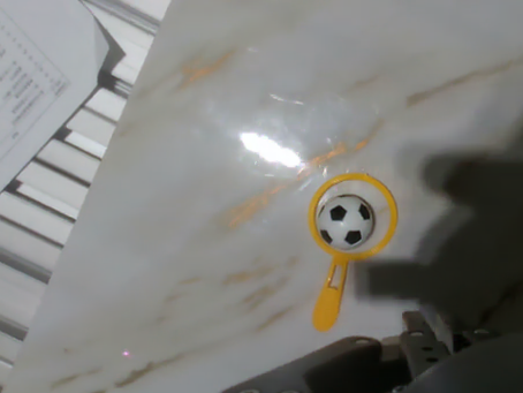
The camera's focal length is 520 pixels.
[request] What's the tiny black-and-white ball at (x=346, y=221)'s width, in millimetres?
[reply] 36mm
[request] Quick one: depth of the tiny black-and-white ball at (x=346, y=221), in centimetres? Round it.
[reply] 32cm
